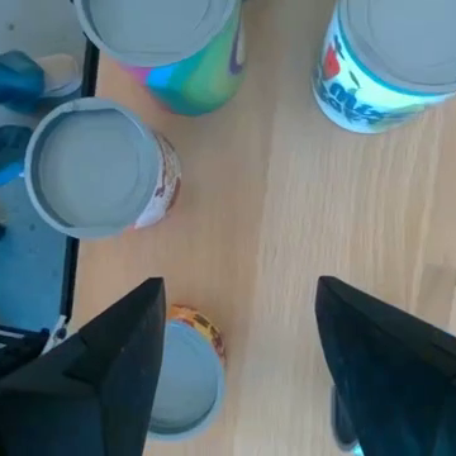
Query: Judging by the photo, is the orange-labelled can near [190, 369] more to the left or more to the right than the grey-topped can near [94, 171]?
[A] left
[B] right
Result: B
Query: The orange-labelled can near [190, 369] is the goal: which vertical direction on screen gets the grey-topped can near [94, 171] there?
[A] up
[B] down
Result: B
Query: Would the gripper's fingertips pass the orange-labelled can near [190, 369] on a forward move of 4cm?
[A] No
[B] Yes
Result: A
